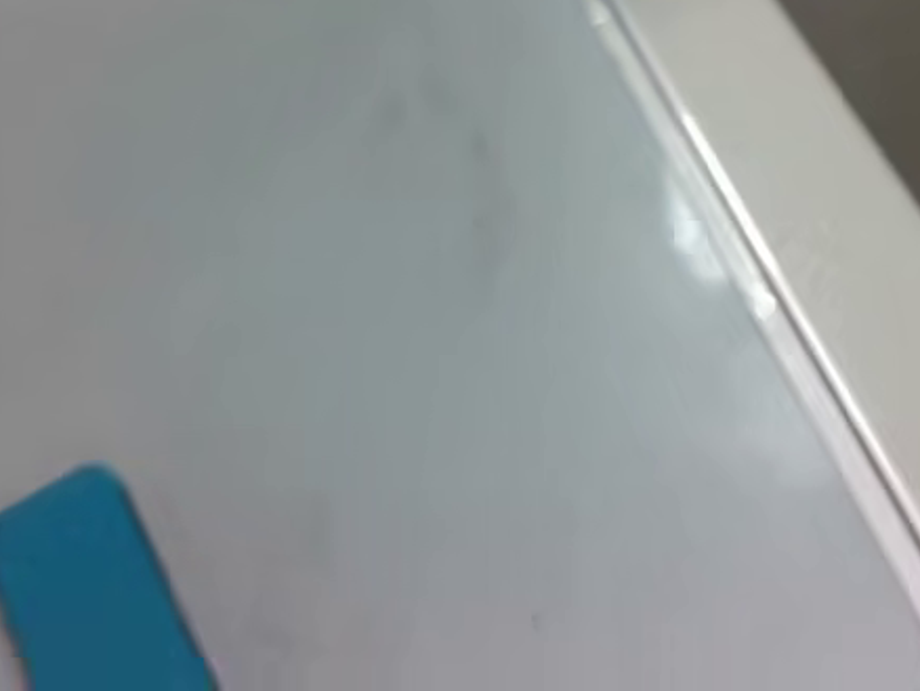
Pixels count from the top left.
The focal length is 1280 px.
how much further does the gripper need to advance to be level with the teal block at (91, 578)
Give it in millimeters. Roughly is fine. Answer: 245mm
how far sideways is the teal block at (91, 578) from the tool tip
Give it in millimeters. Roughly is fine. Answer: left by 110mm
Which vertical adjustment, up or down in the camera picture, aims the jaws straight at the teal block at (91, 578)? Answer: down
